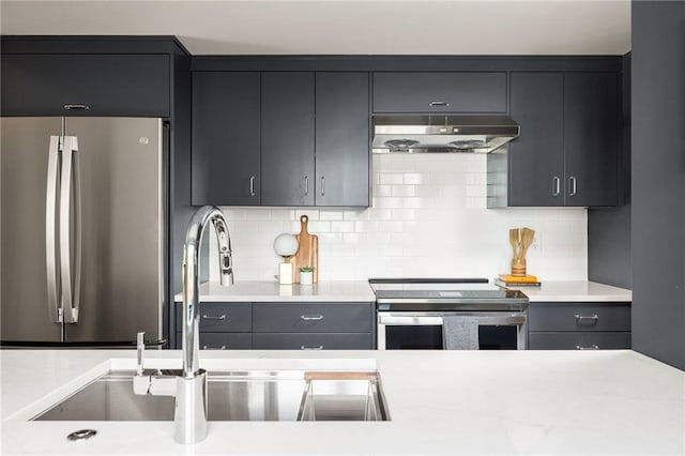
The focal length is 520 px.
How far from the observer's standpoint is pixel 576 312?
2918 mm

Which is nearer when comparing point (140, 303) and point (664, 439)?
point (664, 439)

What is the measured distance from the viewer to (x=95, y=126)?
2.72 meters

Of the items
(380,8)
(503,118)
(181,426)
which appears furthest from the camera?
(503,118)

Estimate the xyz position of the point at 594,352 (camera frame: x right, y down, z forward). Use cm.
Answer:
(75, 37, 153)

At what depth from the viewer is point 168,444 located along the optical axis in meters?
0.86

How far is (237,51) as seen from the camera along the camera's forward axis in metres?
3.12

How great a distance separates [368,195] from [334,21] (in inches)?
40.6

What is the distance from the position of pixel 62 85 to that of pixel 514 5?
2.44 metres

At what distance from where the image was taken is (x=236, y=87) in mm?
3186

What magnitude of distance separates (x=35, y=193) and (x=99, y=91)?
2.15ft

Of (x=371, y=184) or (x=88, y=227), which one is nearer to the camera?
(x=88, y=227)

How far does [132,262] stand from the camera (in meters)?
2.73

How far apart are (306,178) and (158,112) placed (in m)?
0.92

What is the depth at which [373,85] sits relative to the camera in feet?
10.4

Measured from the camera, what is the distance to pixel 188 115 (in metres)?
3.15

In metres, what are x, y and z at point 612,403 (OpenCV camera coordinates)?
(0.56, 0.36, 1.07)

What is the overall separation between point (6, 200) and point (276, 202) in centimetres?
145

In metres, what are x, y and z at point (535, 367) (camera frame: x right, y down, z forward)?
(0.51, 0.37, 1.36)

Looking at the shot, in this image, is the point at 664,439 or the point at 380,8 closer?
the point at 664,439

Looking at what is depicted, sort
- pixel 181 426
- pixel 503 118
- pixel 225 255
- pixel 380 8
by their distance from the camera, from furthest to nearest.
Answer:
pixel 503 118, pixel 380 8, pixel 225 255, pixel 181 426

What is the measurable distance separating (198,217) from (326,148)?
7.60 feet

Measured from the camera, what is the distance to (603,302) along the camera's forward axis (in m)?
2.91
